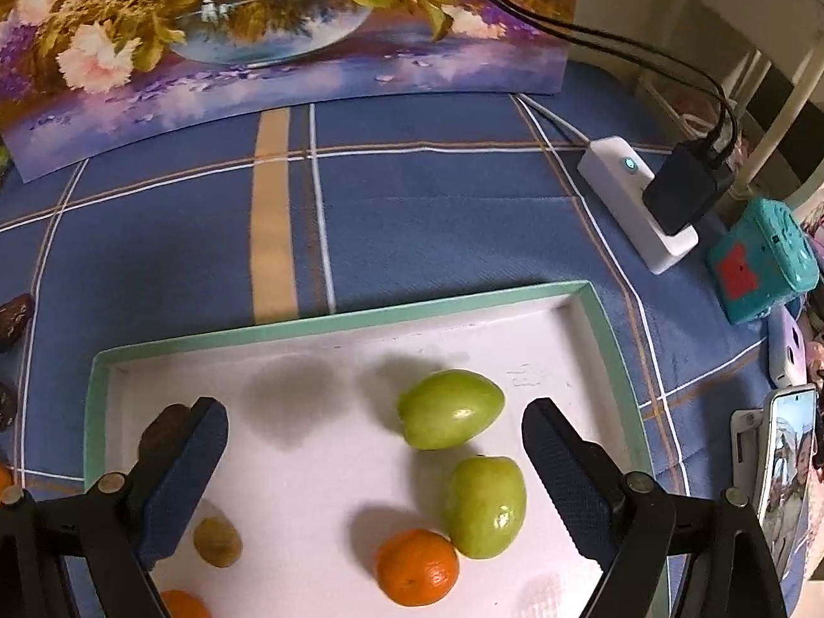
3.7 cm: is the green fruit seen at 446,409 wider than that? True or false?
Answer:
true
Find the real distance, not the image one, between the green fruit seen at 446,409 and the tray seen at 318,479. I need it in centimetres. Leave out the unit.
Answer:
7.6
farther from camera: the citrus fruit seen at 418,562 or the tray seen at 318,479?
Answer:
tray
